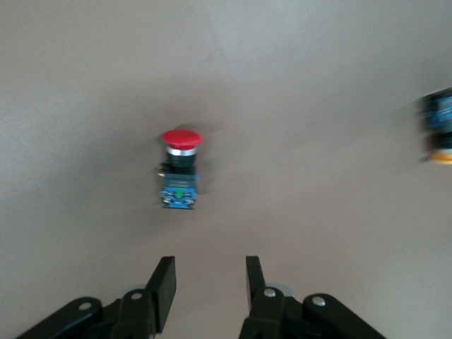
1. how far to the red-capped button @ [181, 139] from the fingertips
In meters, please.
The fingertips are 0.138 m from the red-capped button @ [181, 139].
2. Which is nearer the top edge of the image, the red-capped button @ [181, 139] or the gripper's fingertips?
The red-capped button @ [181, 139] is closer to the top edge than the gripper's fingertips.
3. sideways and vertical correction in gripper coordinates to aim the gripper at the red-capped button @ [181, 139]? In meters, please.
In the end effector's frame, pointing the fingers straight at the red-capped button @ [181, 139] calls for a shift of 0.033 m left and 0.078 m up.
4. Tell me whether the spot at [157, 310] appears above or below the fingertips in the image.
The spot at [157, 310] appears below the fingertips in the image.
